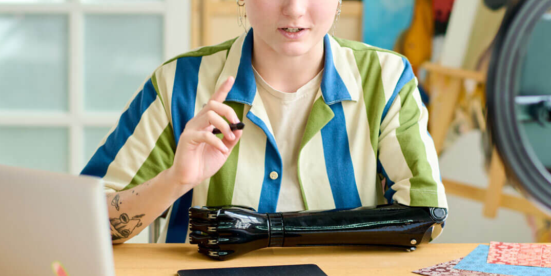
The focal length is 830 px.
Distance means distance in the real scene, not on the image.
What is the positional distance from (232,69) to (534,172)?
3.22ft

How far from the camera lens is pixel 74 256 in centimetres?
88

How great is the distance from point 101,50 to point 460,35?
1.38 metres

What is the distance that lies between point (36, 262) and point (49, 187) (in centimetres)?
9

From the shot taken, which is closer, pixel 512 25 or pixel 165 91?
pixel 512 25

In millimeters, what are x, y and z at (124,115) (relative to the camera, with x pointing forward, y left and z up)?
(1592, 286, 44)

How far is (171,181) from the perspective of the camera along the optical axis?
4.55 ft

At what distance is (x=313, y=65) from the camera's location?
1.61 m

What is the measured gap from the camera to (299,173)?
5.15ft

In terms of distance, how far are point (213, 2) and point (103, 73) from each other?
512mm

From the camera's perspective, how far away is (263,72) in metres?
1.61

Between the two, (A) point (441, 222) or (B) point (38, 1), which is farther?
(B) point (38, 1)

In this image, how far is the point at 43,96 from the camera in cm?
329

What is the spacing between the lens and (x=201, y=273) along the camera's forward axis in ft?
4.21

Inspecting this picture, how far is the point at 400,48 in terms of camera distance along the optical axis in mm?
3182

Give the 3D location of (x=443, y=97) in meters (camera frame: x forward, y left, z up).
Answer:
(3.05, -0.62, 0.15)

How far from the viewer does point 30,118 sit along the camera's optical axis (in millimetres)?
3259

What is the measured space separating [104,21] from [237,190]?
187 cm

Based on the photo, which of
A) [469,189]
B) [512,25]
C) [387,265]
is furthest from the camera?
[469,189]

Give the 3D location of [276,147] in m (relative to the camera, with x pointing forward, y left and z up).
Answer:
(1.56, 0.00, -0.02)

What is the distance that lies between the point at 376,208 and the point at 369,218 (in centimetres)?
4

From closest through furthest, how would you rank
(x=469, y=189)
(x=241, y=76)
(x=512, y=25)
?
(x=512, y=25), (x=241, y=76), (x=469, y=189)

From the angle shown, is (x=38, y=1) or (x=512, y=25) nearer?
(x=512, y=25)
